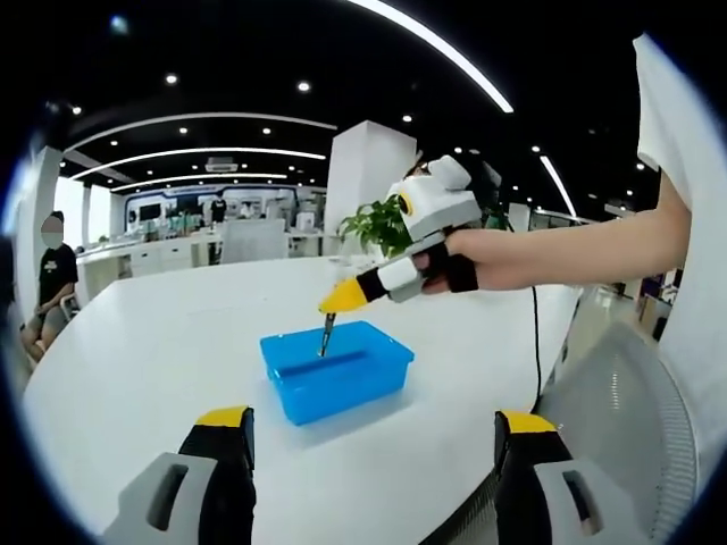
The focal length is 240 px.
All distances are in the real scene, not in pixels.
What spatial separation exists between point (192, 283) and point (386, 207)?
2.382 ft

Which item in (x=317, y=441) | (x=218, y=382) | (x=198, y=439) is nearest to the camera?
(x=198, y=439)

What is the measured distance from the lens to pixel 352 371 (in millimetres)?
330

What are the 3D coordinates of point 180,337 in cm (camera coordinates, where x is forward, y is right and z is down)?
(33.8, -37.3, 7.8)

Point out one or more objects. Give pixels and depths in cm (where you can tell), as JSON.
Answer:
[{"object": "blue container", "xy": [341, 380], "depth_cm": 23.6}, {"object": "tweezers", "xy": [326, 334]}]

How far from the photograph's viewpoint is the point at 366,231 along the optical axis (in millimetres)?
798

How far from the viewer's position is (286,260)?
3.588ft

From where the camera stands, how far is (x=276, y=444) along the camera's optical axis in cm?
19.4

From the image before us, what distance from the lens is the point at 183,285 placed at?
0.613m

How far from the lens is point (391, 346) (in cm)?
32.8

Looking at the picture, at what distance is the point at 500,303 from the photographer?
72.7cm

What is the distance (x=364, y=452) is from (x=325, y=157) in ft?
17.594

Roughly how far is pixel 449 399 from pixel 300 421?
0.191 metres

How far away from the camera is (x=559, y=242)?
17.0 cm

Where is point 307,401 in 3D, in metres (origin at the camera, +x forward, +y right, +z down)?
(0.218, -0.069, 0.105)

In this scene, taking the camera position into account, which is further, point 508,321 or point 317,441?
point 508,321

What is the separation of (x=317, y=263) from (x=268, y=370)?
2.824 ft

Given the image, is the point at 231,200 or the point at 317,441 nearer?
the point at 317,441
